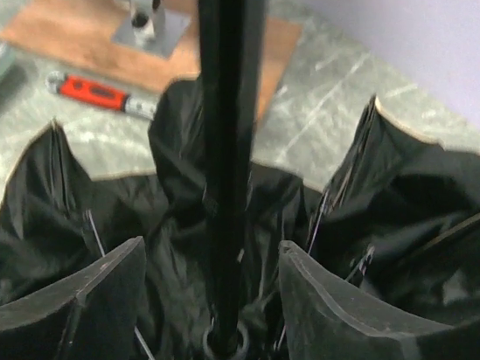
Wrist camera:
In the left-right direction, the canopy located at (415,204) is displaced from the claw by 18.9 cm to the right.
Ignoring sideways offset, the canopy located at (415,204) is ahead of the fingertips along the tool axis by 15.1 cm.
